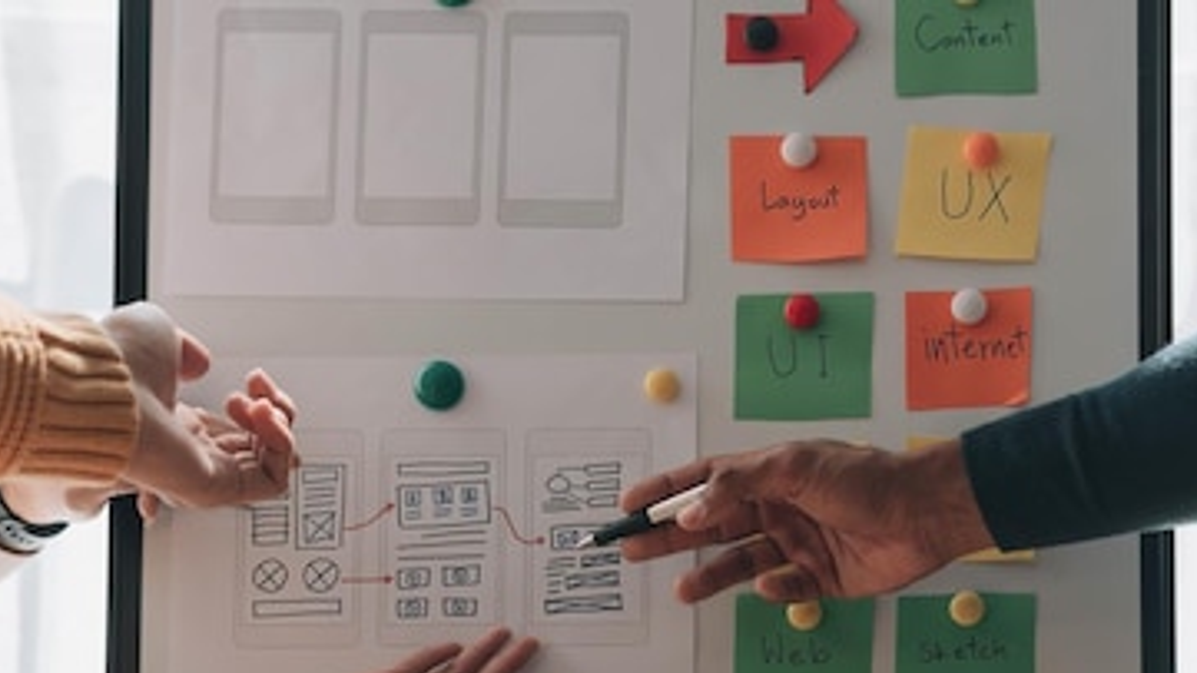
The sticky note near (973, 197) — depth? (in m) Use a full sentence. The sticky note near (973, 197) has a depth from the camera of 1.75 m.
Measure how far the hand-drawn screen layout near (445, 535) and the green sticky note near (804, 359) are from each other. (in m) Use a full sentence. A straight line from the hand-drawn screen layout near (445, 535) to the green sticky note near (804, 359) would be 0.21 m long.
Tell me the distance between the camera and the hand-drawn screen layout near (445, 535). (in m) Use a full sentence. From the lens, the hand-drawn screen layout near (445, 535) is about 1.75 m away.
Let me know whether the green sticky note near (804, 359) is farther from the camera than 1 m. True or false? True
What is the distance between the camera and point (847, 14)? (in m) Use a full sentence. From where the picture was taken, point (847, 14) is about 1.75 m away.
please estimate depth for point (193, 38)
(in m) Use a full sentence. As far as I can tell, point (193, 38) is 1.74 m from the camera.
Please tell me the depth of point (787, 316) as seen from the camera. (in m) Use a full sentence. Seen from the camera, point (787, 316) lies at a depth of 1.74 m.
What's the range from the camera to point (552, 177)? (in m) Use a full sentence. In camera coordinates, point (552, 177) has a depth of 1.74 m.
